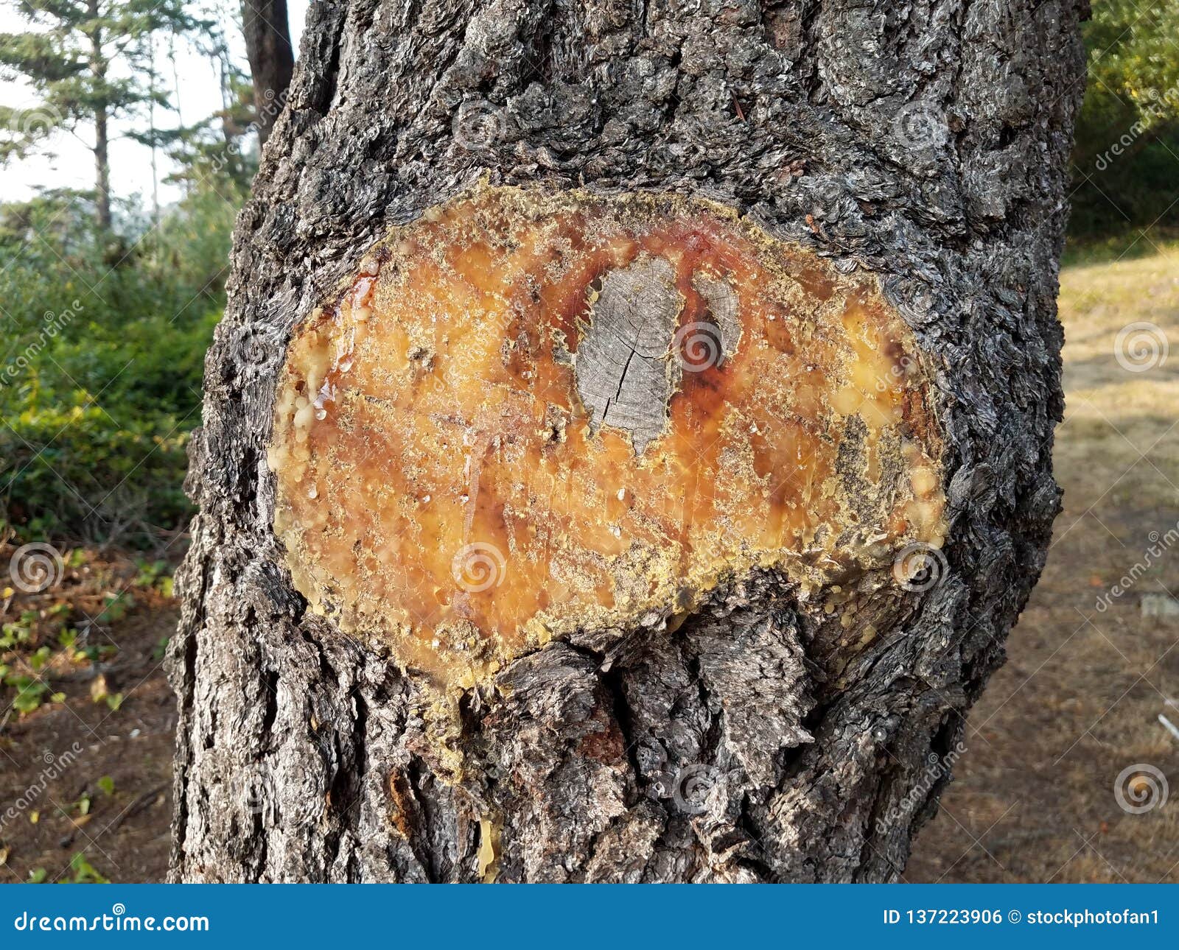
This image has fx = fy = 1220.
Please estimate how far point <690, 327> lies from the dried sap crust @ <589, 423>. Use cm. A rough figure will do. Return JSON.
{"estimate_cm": 6}
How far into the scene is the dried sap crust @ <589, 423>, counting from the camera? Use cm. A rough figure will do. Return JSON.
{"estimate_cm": 50}
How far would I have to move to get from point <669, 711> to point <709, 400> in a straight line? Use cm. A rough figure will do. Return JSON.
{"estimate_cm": 13}
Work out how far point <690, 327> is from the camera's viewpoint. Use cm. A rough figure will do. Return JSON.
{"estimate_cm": 49}
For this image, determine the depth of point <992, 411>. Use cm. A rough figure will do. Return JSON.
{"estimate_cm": 50}
